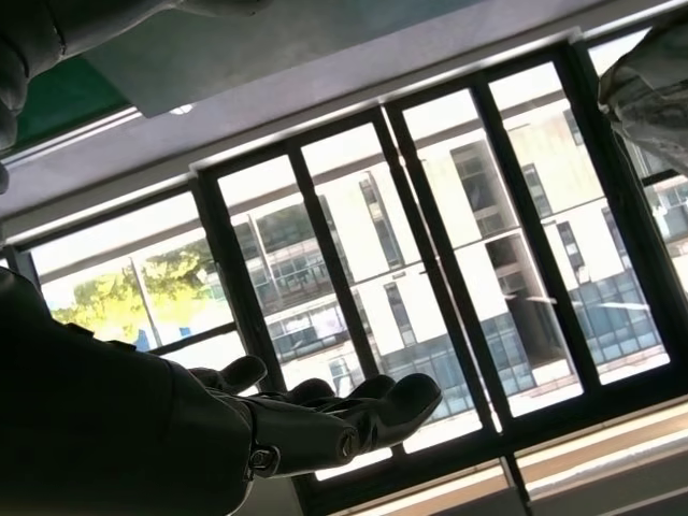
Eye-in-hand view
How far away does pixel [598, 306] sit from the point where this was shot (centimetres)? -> 251.2 cm.
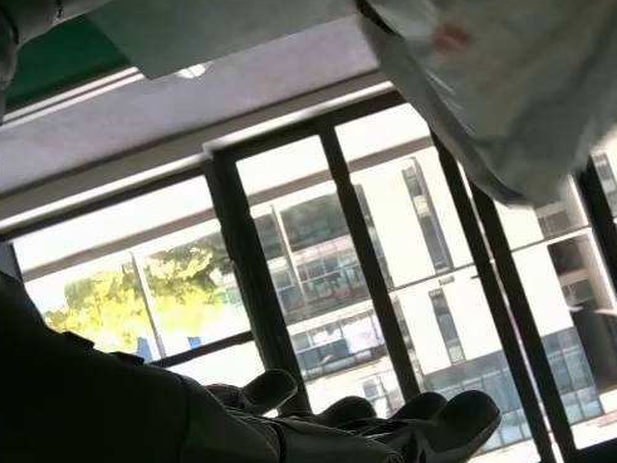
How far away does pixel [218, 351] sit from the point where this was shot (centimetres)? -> 254.8 cm.
